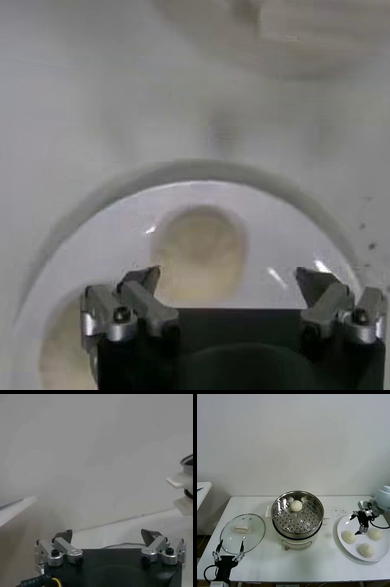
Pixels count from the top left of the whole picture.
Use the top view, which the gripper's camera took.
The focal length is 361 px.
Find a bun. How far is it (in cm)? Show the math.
Location: (199, 248)
Endpoints: (151, 257), (245, 252)
Size in the image = √((245 - 151)² + (257 - 252)²) = 94 px
Physical size ≈ 8.6 cm
Distance from the camera = focal length × physical size / size in the image = 361 × 8.6 / 94 = 33.0 cm
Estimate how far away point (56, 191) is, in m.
0.321
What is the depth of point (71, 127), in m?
0.329
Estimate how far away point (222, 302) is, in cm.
32.6
